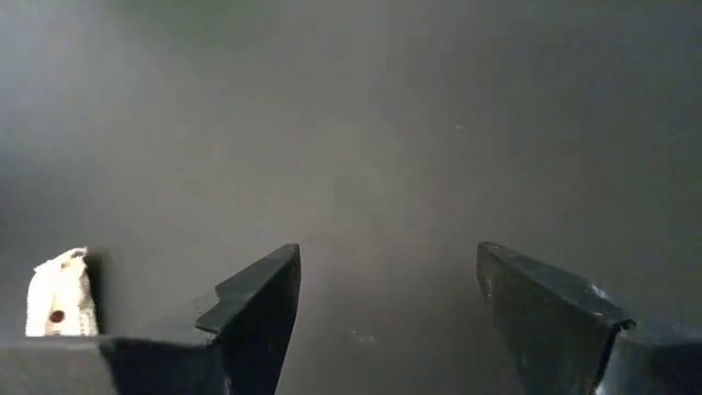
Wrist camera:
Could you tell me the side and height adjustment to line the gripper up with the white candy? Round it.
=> left by 0.13 m, then down by 0.03 m
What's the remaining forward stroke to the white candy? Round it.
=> 0.02 m
